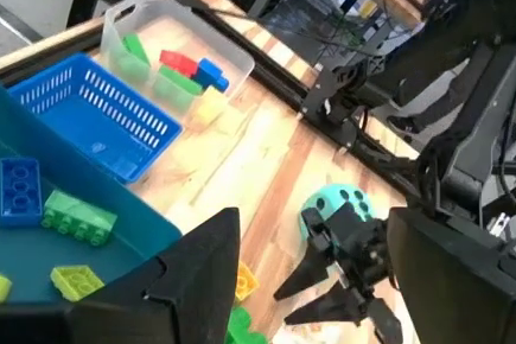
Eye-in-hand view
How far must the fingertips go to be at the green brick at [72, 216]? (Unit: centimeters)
33.0

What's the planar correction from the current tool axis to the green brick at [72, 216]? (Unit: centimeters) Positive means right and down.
[-21.1, 12.3]

